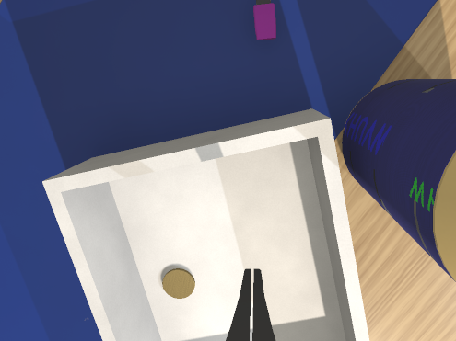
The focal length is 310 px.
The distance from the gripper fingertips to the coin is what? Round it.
roughly 9 centimetres
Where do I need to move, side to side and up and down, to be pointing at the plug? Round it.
1 centimetre right, 12 centimetres up
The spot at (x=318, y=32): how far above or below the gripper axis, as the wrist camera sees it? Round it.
11 centimetres up
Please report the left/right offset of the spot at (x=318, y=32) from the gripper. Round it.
4 centimetres right
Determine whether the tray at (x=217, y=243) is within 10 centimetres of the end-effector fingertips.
yes
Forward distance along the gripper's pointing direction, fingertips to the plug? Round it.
roughly 6 centimetres
